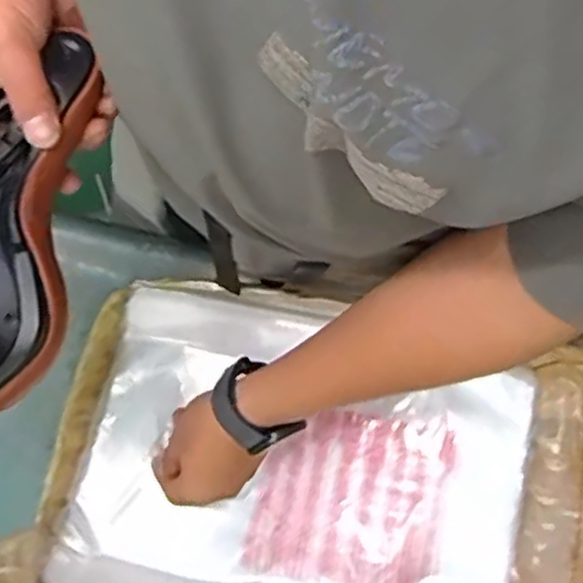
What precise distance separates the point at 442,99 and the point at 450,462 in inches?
20.48

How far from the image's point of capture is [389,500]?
696 millimetres

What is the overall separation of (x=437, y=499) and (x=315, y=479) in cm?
11.3

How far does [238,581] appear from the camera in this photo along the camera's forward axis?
27.20 inches

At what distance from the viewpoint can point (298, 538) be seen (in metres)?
0.700

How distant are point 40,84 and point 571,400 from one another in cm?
43.4

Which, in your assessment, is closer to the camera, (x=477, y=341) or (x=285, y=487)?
(x=477, y=341)

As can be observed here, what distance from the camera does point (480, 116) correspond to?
22.9cm

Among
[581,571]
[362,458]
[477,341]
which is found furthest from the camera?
[362,458]

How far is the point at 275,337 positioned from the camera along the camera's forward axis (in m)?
0.687

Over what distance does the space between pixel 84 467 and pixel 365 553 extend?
0.268 m

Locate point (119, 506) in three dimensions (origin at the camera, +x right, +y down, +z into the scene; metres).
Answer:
(-0.155, 0.194, 0.709)

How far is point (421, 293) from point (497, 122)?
0.251 meters

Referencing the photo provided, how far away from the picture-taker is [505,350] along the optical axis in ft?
1.427

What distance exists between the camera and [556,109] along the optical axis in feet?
0.687

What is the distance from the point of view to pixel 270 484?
71.2cm

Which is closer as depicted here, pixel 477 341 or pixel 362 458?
pixel 477 341

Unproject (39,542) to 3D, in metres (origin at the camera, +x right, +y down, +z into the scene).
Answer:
(-0.210, 0.208, 0.659)

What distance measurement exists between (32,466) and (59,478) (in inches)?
2.84

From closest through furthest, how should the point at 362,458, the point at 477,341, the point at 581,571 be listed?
the point at 477,341
the point at 581,571
the point at 362,458

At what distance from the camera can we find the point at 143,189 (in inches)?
27.77

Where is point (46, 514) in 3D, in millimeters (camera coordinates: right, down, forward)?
(-211, 190, 677)
